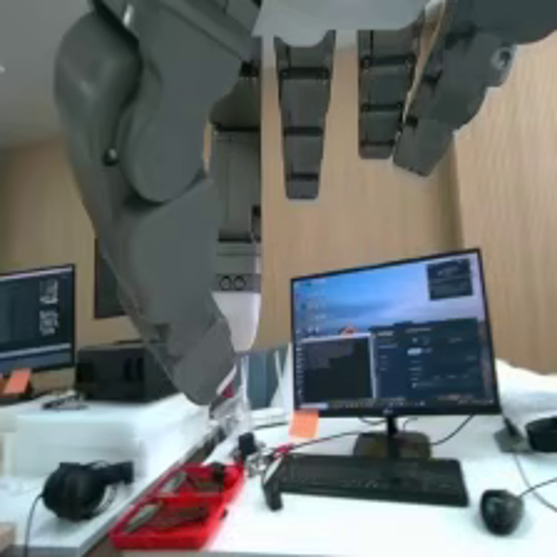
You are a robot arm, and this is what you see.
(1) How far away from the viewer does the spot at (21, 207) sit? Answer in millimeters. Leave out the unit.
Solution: 3572
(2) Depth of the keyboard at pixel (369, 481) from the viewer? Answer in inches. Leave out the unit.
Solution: 30.5
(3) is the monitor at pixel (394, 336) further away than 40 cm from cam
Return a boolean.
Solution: True
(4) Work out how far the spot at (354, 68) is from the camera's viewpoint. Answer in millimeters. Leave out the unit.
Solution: 2769
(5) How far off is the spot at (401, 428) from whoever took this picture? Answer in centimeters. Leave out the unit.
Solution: 107.1
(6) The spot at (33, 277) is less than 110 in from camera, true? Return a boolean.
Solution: True
